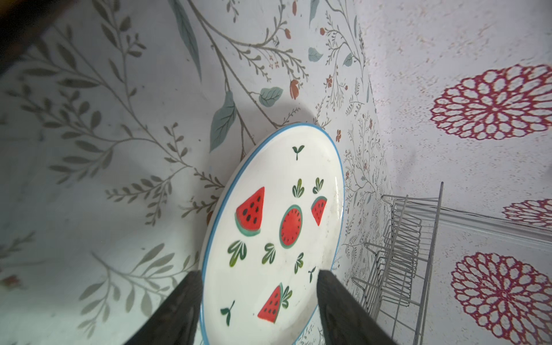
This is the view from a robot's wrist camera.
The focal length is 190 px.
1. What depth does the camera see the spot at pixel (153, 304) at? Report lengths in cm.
Approximately 11.2 centimeters.
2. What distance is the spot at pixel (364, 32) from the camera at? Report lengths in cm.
Approximately 32.0 centimeters.
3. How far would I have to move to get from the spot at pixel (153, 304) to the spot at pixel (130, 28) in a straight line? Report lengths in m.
Approximately 0.136 meters.
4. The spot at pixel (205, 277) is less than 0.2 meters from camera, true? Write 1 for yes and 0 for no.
1
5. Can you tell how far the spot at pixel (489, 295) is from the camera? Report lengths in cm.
Approximately 55.1 centimeters.
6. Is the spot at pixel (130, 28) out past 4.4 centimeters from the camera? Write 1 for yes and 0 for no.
1
